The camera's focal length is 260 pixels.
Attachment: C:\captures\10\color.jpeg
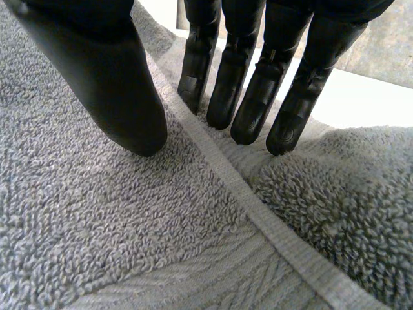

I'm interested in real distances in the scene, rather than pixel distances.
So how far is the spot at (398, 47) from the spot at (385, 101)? Roughly 156mm
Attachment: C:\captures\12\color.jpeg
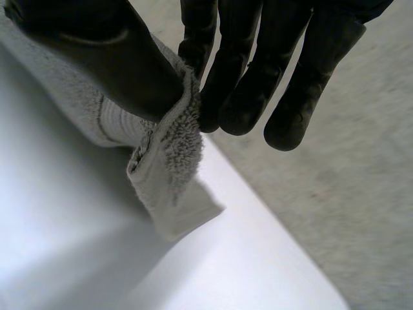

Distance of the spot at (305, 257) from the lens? Roughly 588mm
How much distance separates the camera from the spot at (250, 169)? Roughly 654mm
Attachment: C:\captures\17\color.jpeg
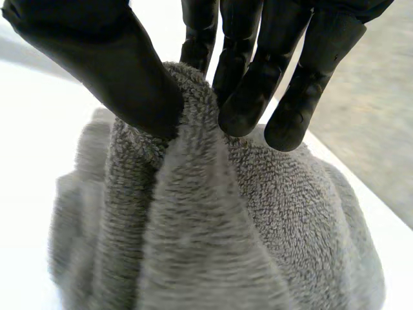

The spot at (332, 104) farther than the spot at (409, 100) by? Roughly 124mm
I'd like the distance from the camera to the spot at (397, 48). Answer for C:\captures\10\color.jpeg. Roughly 494mm
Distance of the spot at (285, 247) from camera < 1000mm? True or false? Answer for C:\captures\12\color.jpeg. True
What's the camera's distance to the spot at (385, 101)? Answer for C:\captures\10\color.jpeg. Roughly 426mm
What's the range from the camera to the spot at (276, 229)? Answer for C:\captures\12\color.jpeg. Roughly 591mm
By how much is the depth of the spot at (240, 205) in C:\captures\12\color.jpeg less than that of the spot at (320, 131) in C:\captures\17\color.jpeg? 117mm
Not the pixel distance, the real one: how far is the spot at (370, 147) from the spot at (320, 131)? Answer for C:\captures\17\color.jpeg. Roughly 126mm
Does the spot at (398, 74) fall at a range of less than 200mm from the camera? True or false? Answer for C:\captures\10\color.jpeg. False
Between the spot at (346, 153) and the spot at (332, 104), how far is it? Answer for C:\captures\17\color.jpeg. Roughly 132mm
